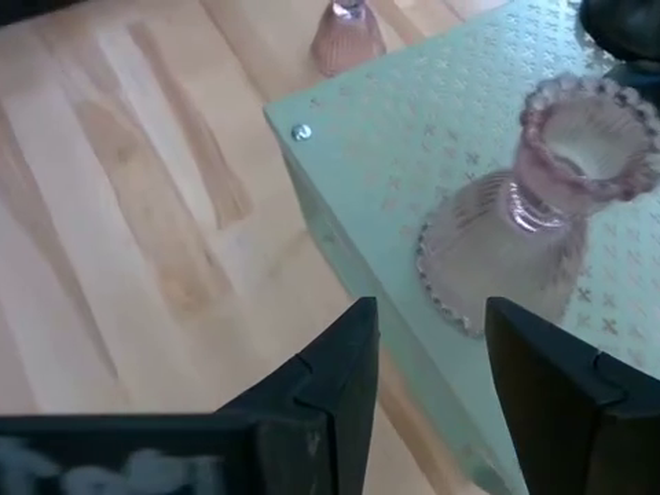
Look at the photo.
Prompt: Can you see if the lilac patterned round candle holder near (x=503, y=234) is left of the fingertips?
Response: no

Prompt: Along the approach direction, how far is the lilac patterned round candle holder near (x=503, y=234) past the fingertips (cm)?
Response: roughly 5.7 cm

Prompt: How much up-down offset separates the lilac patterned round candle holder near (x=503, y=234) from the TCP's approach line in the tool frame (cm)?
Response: 0.3 cm up

